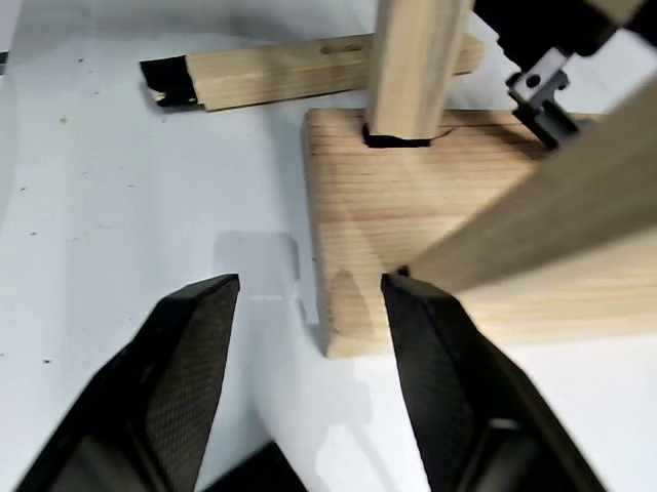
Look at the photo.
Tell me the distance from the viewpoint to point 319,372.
Point 319,372 sits about 13.9 cm away.

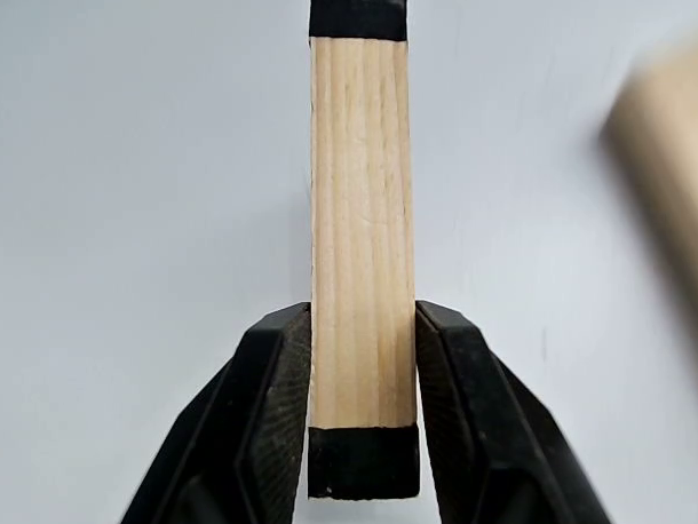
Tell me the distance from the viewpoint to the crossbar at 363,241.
The crossbar at 363,241 sits about 9.5 cm away.

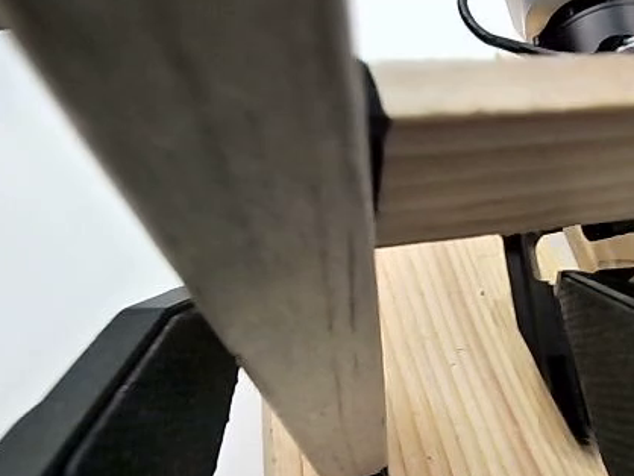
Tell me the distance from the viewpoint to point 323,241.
Point 323,241 sits about 5.6 cm away.

